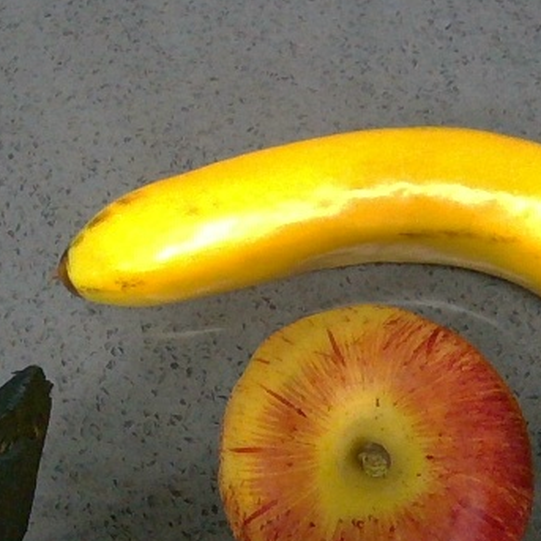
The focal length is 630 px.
1. Tell me how the hand must move, in its own frame, to be at the red apple at x=377, y=458. Answer in cm. No need to be exact.
right by 2, down by 3, forward by 1
2. What lateral correction lines the TCP up with the banana at x=402, y=212? Answer in cm. No need to be exact.
right by 4
3. what's the forward distance to the banana at x=402, y=212 from the fingertips along the tool axis
Answer in cm. No need to be exact.
8
